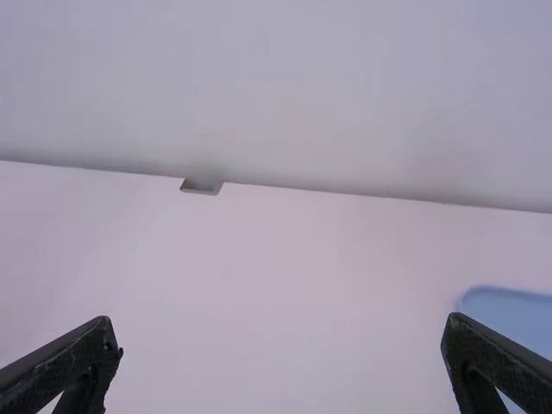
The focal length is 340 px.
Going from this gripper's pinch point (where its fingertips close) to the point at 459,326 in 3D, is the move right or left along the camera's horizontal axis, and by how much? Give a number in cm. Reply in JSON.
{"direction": "right", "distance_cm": 4.6}

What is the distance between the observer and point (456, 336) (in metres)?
0.087

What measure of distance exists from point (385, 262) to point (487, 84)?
0.237 metres

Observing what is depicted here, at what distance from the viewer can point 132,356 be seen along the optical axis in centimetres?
35.6

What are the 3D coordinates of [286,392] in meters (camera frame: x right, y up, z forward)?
(0.009, -0.176, 0.326)

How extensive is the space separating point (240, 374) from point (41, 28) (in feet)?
1.640

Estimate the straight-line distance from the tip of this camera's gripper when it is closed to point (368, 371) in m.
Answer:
0.286

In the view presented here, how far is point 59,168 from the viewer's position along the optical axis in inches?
23.04

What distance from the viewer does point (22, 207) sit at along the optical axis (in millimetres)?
522

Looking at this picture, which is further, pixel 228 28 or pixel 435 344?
pixel 228 28

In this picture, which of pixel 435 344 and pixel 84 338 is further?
pixel 435 344

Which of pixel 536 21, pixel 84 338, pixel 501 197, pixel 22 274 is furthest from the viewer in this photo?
pixel 501 197

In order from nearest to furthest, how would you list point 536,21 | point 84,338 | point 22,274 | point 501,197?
point 84,338 < point 536,21 < point 22,274 < point 501,197

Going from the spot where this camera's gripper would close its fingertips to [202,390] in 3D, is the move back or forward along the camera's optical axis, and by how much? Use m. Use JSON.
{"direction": "forward", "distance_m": 0.236}

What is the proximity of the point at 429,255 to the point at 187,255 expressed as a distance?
31.0 cm

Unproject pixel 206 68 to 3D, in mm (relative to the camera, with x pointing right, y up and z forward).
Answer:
(-91, 185, 437)

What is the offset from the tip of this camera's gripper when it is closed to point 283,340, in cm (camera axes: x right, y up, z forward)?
(0.6, -10.3, 26.6)

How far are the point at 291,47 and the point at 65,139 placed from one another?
1.403ft

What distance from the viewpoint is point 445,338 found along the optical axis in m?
0.094

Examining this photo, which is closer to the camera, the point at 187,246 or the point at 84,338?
the point at 84,338

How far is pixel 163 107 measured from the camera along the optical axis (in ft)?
1.617

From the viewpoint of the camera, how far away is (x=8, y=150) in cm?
62.8

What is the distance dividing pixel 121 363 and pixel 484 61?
1.669 feet

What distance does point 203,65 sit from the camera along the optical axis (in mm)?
436

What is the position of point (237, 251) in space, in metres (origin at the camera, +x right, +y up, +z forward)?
(-0.052, -0.053, 0.445)

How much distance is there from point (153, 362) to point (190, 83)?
0.349 metres

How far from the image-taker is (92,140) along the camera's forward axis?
1.860 feet
